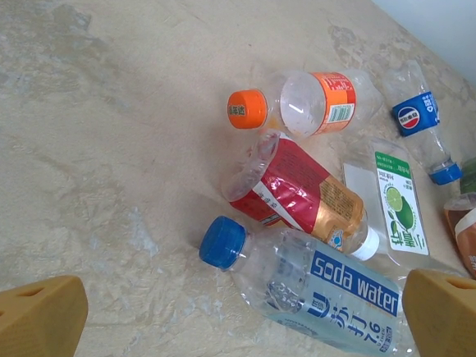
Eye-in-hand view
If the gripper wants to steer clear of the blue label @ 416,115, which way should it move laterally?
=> left
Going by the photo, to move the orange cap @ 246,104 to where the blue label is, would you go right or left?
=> right
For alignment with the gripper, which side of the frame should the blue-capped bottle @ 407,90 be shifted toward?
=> left
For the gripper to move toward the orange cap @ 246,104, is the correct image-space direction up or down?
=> up
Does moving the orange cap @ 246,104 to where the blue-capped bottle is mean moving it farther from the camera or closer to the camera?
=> farther
